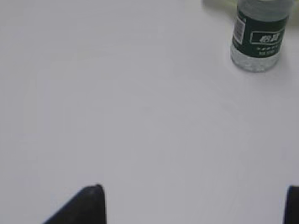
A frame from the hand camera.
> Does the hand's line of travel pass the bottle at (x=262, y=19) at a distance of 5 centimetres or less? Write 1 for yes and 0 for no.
0
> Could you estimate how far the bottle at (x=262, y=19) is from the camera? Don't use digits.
forty-four centimetres
